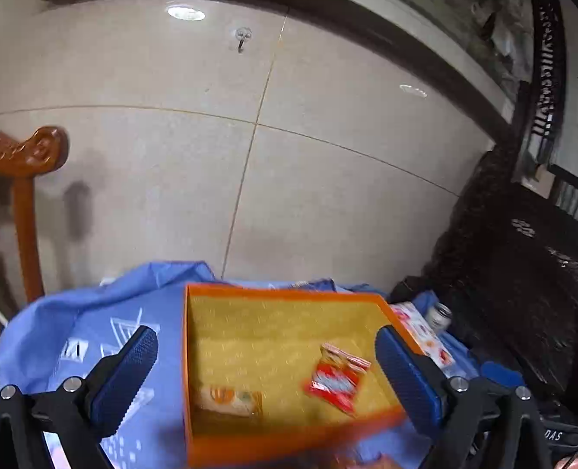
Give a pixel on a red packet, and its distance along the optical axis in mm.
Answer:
(337, 378), 367 mm

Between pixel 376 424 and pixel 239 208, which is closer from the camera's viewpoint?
pixel 376 424

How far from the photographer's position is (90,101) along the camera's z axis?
11.47 inches

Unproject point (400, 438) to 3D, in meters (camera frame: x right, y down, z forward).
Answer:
(0.186, 0.315, 0.301)

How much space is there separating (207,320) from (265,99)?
0.351m

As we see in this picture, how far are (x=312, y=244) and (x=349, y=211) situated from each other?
0.099 meters

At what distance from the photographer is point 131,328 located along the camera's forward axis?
1.159 feet

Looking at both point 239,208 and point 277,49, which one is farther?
point 239,208

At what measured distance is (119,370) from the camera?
67 mm

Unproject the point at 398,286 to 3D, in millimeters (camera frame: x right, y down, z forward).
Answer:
(251, 115, 565)

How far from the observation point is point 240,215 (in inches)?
18.10

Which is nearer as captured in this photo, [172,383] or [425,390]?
[425,390]

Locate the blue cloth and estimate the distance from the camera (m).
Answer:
(67, 328), 0.292 m

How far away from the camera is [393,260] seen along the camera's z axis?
61.4 cm

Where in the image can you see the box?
(292, 359)

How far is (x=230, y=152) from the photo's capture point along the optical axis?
15.90 inches

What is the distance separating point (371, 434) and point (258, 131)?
495mm

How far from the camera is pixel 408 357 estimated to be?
0.083 m

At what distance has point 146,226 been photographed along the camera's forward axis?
41.8 cm

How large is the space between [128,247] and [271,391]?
0.353 meters
